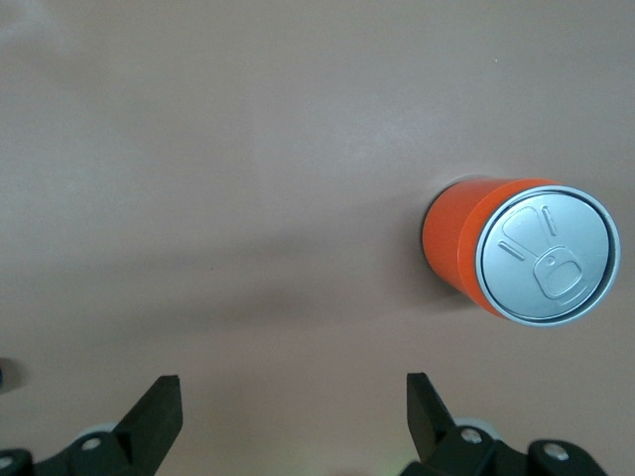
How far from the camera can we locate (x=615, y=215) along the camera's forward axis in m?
0.627

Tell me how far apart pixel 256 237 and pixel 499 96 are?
0.448m

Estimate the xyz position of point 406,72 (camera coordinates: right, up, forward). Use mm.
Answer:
(134, 259, 594)

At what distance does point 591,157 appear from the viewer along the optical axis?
2.009ft

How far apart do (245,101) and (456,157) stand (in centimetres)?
34.8

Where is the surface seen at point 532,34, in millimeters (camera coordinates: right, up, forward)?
(326, 316, 584)

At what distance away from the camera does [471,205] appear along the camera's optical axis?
474 mm

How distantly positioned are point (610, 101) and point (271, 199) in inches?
22.01

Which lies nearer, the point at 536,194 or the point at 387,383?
the point at 536,194

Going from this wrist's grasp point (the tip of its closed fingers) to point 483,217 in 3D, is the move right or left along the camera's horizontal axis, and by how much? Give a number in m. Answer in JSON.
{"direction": "right", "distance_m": 0.199}

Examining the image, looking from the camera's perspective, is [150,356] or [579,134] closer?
[579,134]

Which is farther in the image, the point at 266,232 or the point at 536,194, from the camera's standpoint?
the point at 266,232

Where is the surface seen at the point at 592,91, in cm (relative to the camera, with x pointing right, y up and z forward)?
(42.8, 23.2, 59.7)

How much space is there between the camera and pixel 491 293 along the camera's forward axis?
43.9 cm

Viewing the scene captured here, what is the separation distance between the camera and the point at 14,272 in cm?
64.8

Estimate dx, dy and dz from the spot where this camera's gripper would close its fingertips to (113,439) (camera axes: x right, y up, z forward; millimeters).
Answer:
(-50, 0, -51)

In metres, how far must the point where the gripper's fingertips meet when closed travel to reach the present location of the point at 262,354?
0.535

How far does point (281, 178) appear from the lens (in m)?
0.622

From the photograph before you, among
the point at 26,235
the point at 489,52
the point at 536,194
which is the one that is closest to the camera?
the point at 536,194

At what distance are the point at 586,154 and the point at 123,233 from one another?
76.9cm

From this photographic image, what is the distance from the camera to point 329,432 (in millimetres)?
696

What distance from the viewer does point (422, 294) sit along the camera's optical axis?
0.653m

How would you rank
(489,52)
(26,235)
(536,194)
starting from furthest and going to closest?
(26,235), (489,52), (536,194)

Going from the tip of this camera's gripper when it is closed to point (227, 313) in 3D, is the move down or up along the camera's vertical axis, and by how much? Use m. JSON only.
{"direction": "down", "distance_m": 0.068}

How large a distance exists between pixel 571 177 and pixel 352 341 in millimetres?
451

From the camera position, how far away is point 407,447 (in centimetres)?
70.0

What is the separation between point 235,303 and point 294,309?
0.101 metres
